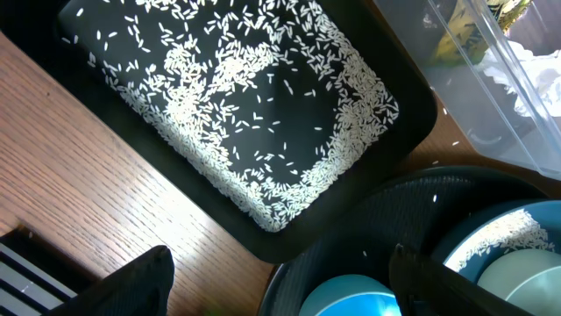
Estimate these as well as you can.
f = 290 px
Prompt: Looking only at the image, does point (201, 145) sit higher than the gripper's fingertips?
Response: yes

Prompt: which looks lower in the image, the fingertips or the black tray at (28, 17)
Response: the fingertips

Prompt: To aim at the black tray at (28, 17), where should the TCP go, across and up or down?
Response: left 17.6 cm / up 7.4 cm

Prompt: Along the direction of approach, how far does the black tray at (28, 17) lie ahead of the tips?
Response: roughly 14.7 cm

